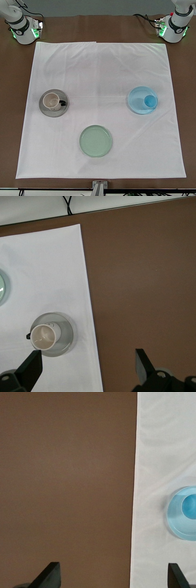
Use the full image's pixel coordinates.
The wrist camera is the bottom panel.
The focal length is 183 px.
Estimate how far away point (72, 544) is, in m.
0.644
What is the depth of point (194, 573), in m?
0.643
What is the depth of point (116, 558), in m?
0.645
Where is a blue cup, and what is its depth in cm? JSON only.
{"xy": [194, 507], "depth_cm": 59.5}
